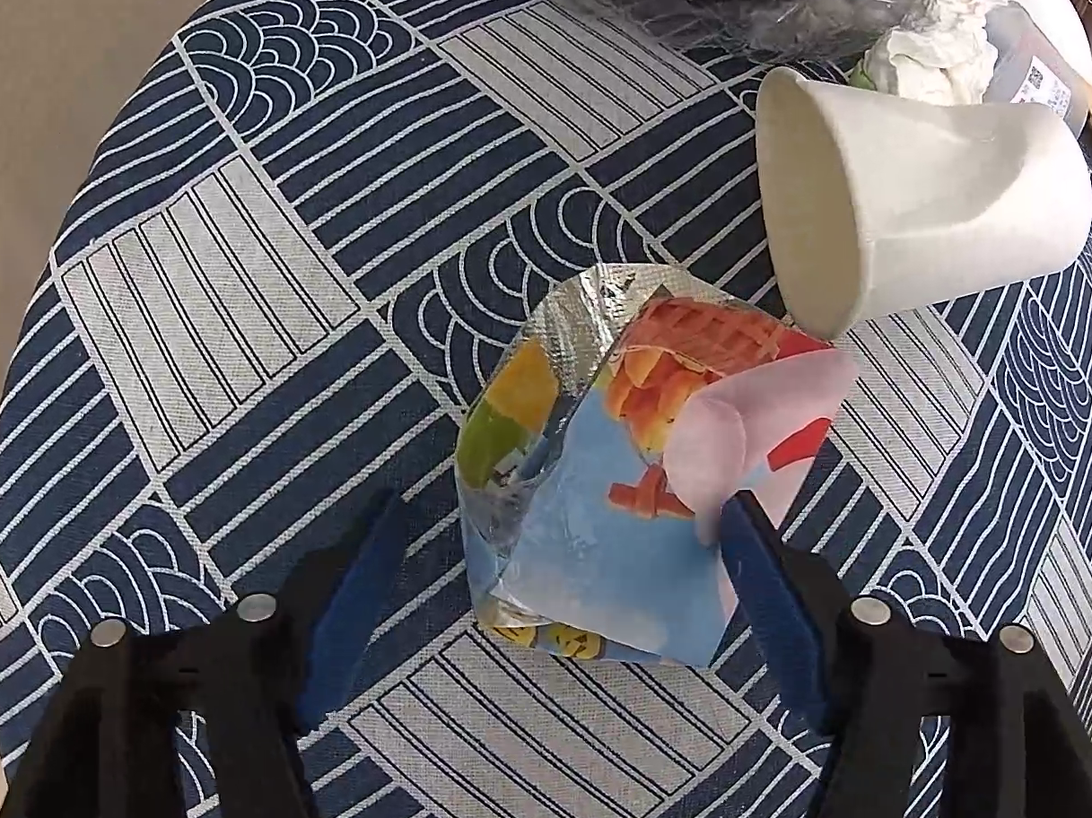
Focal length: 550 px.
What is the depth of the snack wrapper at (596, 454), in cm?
11.6
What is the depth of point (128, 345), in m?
0.120
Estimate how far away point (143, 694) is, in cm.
5.2
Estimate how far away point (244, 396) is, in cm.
12.3
